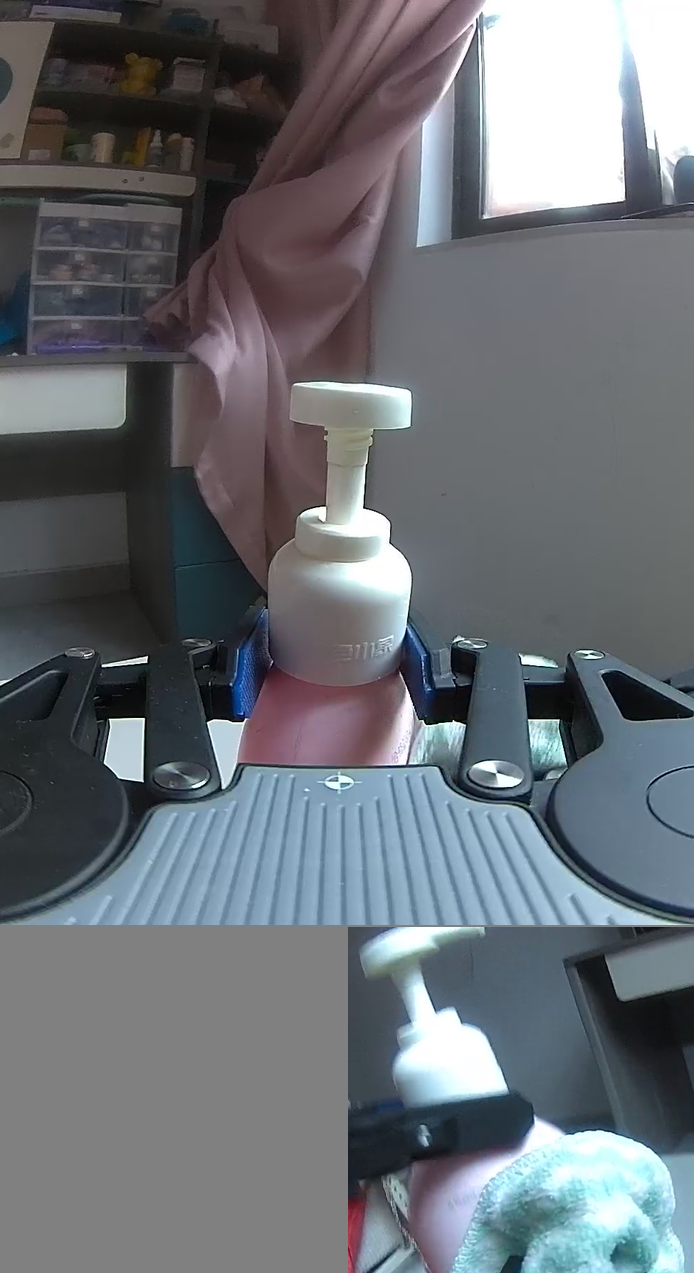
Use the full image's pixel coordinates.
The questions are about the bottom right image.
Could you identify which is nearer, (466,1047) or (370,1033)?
(466,1047)

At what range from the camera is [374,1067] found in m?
2.648

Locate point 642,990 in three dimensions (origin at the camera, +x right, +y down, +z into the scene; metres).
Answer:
(0.289, -0.272, 1.099)

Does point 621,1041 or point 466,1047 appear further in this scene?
point 621,1041

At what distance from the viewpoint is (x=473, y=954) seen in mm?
1979

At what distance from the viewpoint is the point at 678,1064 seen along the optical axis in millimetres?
1579

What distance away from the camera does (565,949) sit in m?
1.724

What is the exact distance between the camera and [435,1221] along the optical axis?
0.167 meters

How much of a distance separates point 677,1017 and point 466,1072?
155.6 centimetres

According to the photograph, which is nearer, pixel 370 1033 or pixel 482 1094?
pixel 482 1094

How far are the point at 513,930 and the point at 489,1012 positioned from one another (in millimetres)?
400

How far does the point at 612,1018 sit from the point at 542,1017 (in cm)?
65.1

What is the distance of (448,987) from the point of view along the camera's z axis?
2137 mm

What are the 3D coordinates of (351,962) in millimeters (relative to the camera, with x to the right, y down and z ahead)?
(-967, -784, 2434)

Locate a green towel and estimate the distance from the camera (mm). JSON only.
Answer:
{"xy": [582, 1212], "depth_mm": 108}

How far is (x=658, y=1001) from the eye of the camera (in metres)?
1.522

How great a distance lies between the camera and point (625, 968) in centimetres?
110.2

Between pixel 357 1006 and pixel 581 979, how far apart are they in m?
1.724
